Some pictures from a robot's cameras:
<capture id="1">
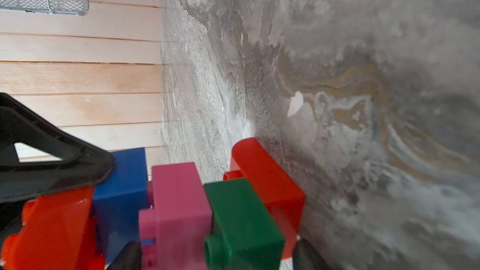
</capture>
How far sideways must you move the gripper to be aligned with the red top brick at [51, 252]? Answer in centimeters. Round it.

5cm to the left.

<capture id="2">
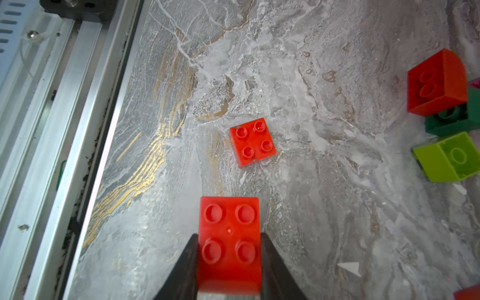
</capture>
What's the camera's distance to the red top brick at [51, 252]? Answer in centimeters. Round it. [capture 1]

~8cm.

